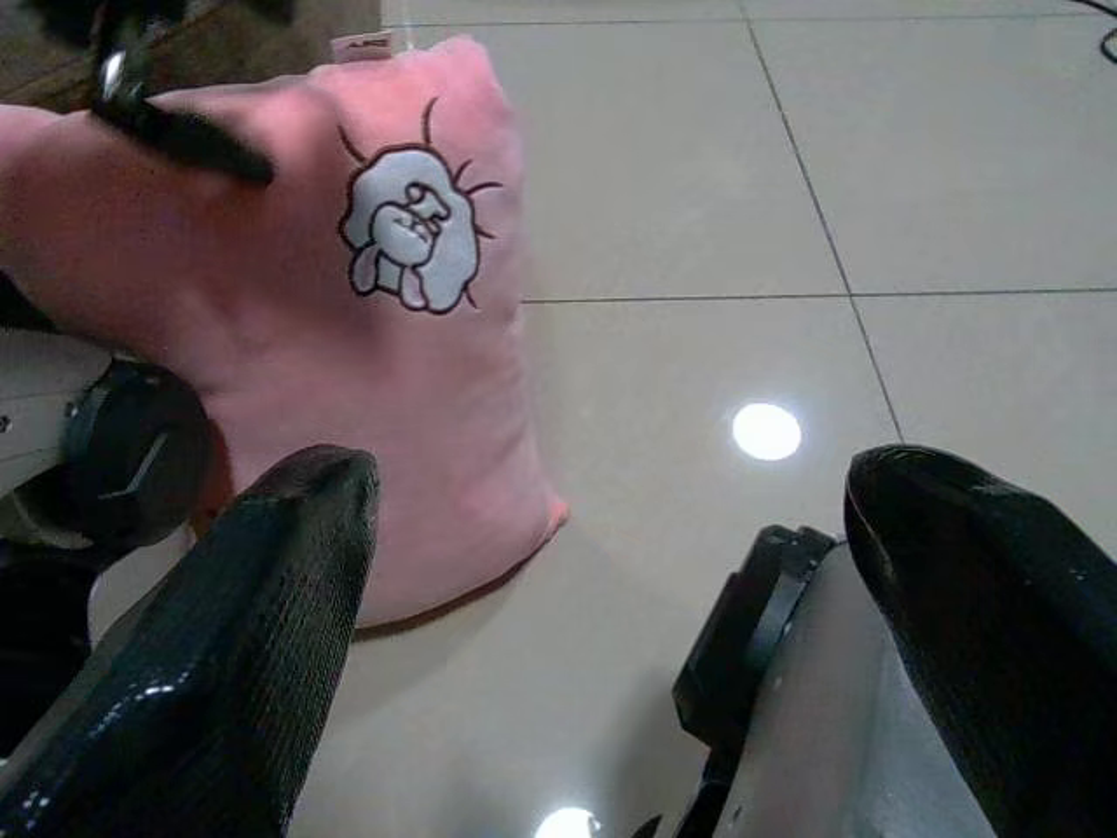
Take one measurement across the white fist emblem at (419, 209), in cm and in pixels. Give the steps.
Actual size: about 7.4 cm
Endpoints: (396, 297), (436, 150)
Size in pixels = sqrt((436 - 396)^2 + (297 - 150)^2) = 152 px
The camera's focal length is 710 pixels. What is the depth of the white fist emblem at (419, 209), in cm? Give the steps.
Distance = focal length * actual size / size in pixels = 710 * 7.4 / 152 = 34.6 cm
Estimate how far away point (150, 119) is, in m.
0.279
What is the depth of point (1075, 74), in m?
0.916
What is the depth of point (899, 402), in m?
0.639
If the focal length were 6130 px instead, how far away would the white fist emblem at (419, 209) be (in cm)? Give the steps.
Distance = focal length * actual size / size in pixels = 6130 * 7.4 / 152 = 298.4 cm
